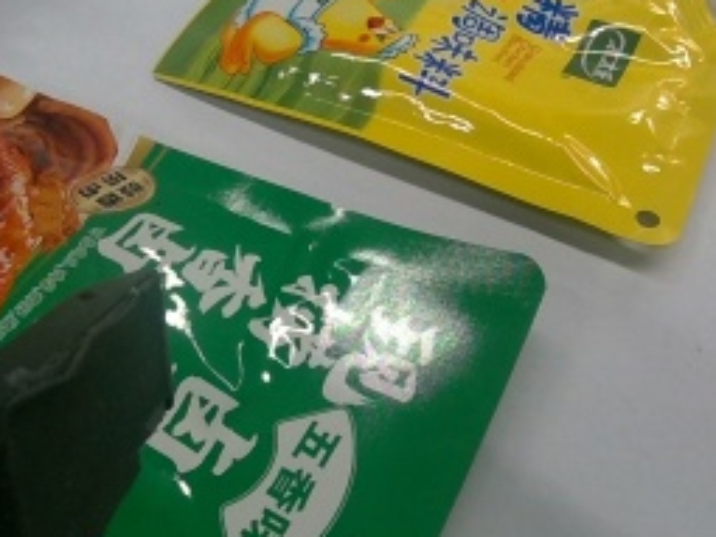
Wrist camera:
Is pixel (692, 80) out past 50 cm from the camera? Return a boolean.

False

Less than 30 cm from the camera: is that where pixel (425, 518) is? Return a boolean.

True

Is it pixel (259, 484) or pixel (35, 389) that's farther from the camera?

Pixel (259, 484).

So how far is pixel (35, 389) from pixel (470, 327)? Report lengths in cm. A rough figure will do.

10 cm.

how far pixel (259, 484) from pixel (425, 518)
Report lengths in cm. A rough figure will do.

4 cm.

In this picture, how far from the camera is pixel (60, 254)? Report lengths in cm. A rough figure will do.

18 cm.

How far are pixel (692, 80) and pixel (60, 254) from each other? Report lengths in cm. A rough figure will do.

21 cm.

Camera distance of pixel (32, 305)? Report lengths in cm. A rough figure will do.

17 cm.

